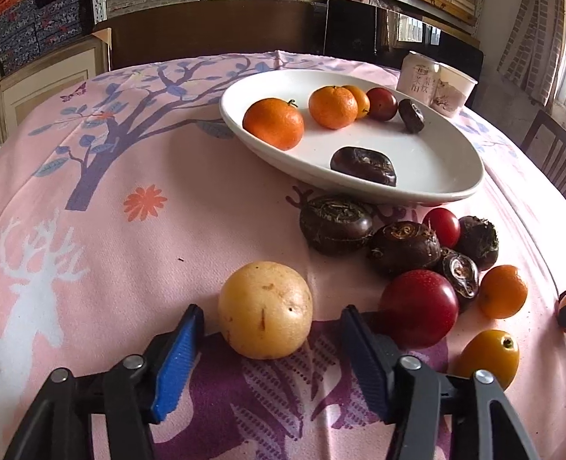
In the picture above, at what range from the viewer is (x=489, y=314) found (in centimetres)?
12.9

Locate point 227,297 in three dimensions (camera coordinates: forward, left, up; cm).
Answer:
(10.2, 2.2, -2.6)

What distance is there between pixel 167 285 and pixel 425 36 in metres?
2.529

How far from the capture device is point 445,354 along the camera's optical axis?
11.5cm

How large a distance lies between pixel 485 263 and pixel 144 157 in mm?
274

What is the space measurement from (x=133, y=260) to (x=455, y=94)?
1.586 ft

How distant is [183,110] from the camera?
262 millimetres

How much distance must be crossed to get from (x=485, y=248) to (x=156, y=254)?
20.9 cm

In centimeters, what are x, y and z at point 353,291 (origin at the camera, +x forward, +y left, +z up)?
(13.9, -3.8, -3.3)

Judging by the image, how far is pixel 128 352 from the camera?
10.2 cm

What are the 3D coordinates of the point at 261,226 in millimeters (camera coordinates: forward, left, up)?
(162, 13, 2)

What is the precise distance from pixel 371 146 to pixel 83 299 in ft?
0.843

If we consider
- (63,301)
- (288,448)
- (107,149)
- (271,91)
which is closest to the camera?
(288,448)

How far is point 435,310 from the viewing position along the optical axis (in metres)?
0.101

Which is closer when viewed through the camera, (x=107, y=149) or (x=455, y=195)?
(x=455, y=195)

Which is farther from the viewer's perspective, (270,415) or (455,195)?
(455,195)

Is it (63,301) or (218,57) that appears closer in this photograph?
(63,301)

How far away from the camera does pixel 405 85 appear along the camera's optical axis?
0.356 meters

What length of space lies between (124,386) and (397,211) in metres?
0.191

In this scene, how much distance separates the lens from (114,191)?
0.170 meters

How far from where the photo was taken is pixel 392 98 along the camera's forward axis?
260 millimetres

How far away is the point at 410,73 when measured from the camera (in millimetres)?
336

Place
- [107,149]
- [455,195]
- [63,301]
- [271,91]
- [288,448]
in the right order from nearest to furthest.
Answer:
1. [288,448]
2. [63,301]
3. [455,195]
4. [107,149]
5. [271,91]
